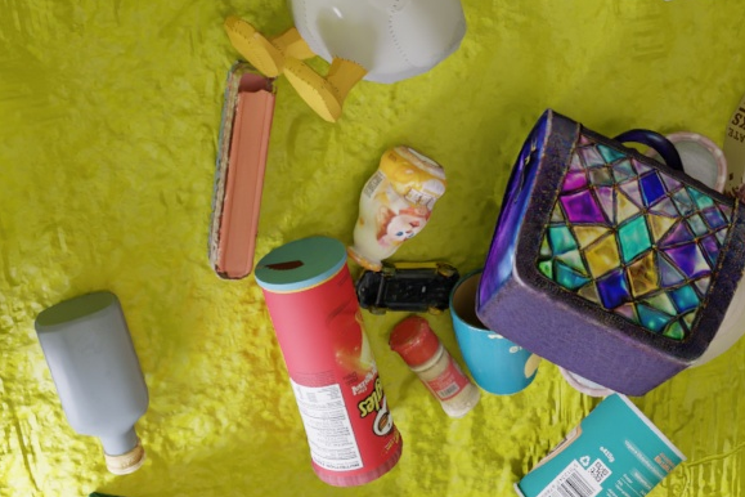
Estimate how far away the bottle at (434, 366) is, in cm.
111.5
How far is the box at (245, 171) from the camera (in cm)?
98.4
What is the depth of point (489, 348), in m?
1.063
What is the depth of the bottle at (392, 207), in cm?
102.8
